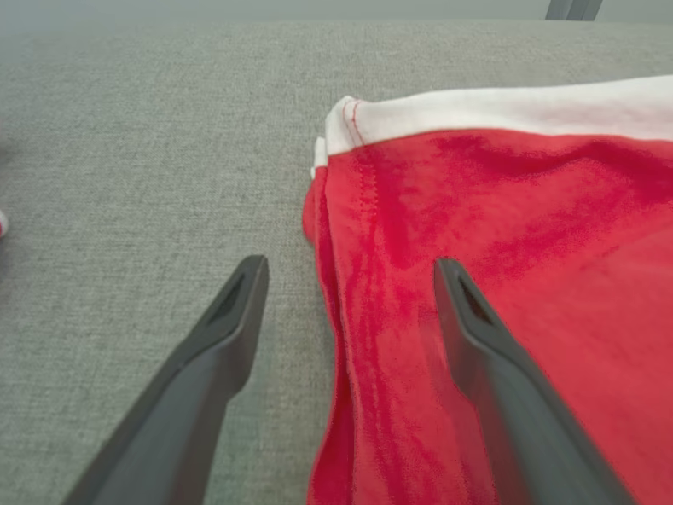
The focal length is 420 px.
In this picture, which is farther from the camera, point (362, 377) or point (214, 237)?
point (214, 237)

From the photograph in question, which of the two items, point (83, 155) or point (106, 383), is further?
point (83, 155)

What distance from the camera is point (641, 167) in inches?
5.41

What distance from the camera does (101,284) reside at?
5.24 inches

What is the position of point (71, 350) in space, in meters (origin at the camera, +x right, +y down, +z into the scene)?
(-0.077, 0.029, 0.120)

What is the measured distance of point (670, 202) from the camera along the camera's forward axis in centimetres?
13.8

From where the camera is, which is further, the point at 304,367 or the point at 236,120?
the point at 236,120

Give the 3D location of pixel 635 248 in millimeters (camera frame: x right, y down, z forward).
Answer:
(93, -1, 129)

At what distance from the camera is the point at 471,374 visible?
0.08 m

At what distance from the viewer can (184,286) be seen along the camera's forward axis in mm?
132

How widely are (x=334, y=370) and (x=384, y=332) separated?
0.02m

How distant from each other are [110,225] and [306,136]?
0.278 feet

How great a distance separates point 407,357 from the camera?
116 millimetres

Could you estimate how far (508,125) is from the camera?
135 millimetres

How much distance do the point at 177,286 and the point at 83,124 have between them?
0.373ft

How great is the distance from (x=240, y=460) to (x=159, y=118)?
0.511 ft

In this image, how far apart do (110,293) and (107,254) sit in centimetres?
1.7

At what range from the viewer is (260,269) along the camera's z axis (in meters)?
0.10

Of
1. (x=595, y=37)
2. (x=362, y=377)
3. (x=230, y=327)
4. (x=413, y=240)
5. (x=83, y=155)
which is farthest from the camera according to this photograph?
(x=595, y=37)

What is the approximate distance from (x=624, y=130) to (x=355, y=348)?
118 millimetres

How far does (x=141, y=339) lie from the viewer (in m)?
0.12

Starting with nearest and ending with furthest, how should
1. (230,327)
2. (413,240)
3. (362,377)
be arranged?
1. (230,327)
2. (362,377)
3. (413,240)

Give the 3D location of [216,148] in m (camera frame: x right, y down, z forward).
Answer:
(-0.051, -0.044, 0.175)
